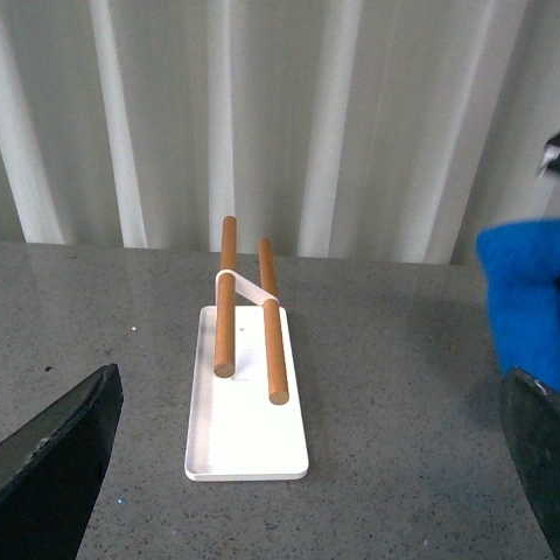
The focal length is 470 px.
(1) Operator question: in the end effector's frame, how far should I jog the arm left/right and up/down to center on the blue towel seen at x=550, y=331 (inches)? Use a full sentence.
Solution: To line the gripper up with the blue towel seen at x=550, y=331 in its own frame, it should move 8.7 in right and 5.8 in down.
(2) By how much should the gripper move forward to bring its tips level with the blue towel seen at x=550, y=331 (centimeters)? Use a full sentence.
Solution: Ignoring sideways offset, the blue towel seen at x=550, y=331 is ahead of the fingertips along the gripper's axis by 22.6 cm.
